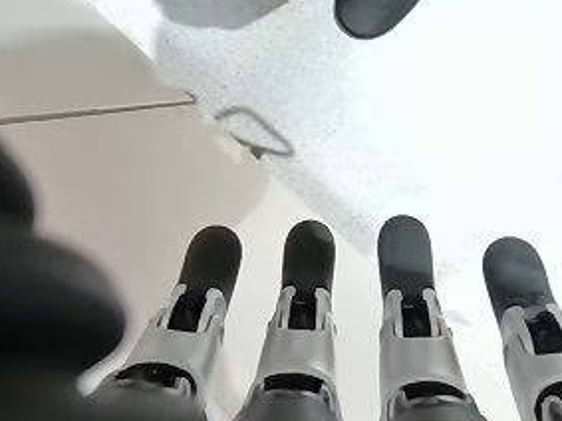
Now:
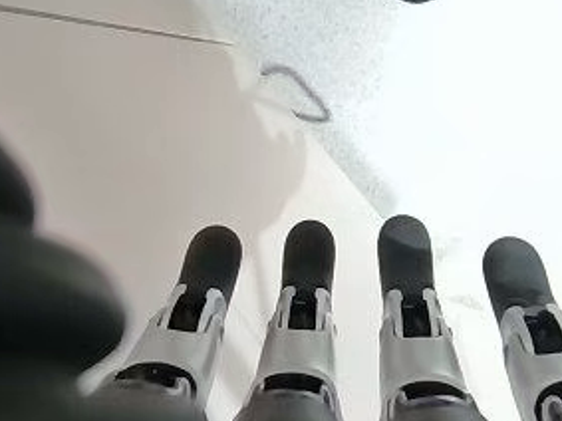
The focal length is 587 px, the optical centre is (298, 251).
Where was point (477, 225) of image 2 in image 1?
[454, 246]
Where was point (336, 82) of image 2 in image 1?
[299, 123]
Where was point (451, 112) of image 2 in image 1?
[415, 139]
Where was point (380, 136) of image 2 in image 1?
[348, 170]
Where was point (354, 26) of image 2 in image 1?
[310, 67]
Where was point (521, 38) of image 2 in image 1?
[473, 62]
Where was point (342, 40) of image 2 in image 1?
[300, 82]
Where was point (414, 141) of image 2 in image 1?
[382, 172]
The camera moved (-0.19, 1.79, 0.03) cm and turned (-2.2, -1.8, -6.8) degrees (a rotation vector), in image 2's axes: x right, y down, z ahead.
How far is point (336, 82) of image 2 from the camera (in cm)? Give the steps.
Same point in image 1: (299, 123)
Lens distortion: small
Without the rotation = (299, 123) rotated by (2.2, 1.8, 6.8) degrees = (334, 101)
Disparity in y = 101 - 82 = 19 px
Pixels from centre = 101 - 251 = -150 px
Depth = (focal length × move down - pixels from centre × move ahead) / disparity = (587 × 1.79 - (-150) × 0.03) / 19 = (1050.73 - (-4.5)) / 19 = 1055.23 / 19 = 55.5 cm
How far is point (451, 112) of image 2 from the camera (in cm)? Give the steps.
Same point in image 1: (415, 139)
Lens distortion: small
Without the rotation = (415, 139) rotated by (2.2, 1.8, 6.8) degrees = (449, 131)
Disparity in y = 131 - 112 = 19 px
Pixels from centre = 131 - 251 = -120 px
Depth = (focal length × move down - pixels from centre × move ahead) / disparity = (587 × 1.79 - (-120) × 0.03) / 19 = (1050.73 - (-3.6)) / 19 = 1054.33 / 19 = 55.5 cm
